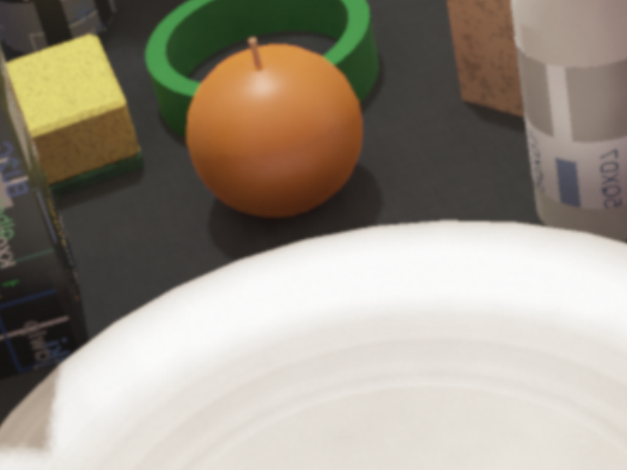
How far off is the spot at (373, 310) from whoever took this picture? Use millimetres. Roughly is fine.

509 millimeters

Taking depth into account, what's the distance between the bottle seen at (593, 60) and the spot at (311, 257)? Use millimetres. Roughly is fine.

110 millimeters

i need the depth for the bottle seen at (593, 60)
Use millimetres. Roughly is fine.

488 millimeters

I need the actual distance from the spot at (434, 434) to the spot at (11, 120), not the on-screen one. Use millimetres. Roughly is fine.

163 millimeters

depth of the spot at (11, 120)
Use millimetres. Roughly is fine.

489 millimeters

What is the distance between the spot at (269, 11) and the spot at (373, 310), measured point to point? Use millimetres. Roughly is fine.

206 millimeters

